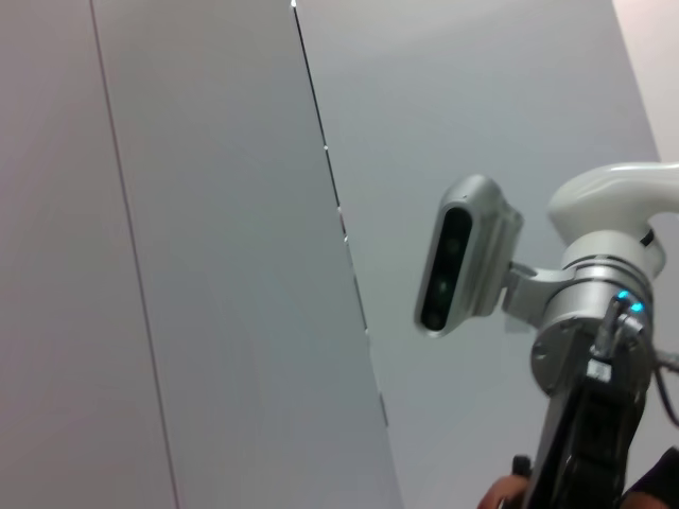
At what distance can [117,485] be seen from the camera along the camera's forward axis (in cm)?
46.4

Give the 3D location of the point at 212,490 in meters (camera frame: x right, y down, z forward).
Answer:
(-0.101, 0.197, 0.548)

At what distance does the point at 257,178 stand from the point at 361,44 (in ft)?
0.964

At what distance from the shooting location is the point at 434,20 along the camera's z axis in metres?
0.874

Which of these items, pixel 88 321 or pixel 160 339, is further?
pixel 160 339

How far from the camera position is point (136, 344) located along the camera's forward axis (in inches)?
20.37

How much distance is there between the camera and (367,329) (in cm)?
90.6

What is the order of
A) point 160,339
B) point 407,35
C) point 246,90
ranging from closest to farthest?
point 160,339 < point 246,90 < point 407,35

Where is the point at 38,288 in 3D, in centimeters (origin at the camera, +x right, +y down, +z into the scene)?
(-20.3, 2.2, 45.1)

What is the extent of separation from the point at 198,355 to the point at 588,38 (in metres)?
0.598

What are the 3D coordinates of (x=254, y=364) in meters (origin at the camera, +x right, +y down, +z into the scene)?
(-0.079, 0.108, 0.649)

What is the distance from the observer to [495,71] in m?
0.838

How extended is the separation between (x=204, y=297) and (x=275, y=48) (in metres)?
0.429

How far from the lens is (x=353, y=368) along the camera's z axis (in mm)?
846

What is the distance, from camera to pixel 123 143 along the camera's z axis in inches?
22.49

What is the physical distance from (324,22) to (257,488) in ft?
2.139

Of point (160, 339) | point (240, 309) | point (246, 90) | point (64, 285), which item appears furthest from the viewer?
point (246, 90)

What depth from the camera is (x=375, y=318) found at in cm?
90.2

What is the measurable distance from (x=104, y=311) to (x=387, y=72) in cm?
55.9

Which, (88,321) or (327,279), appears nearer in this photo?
(88,321)

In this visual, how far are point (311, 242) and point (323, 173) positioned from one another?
13.0 centimetres

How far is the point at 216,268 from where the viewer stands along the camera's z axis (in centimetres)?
63.9

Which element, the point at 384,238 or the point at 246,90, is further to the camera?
the point at 384,238
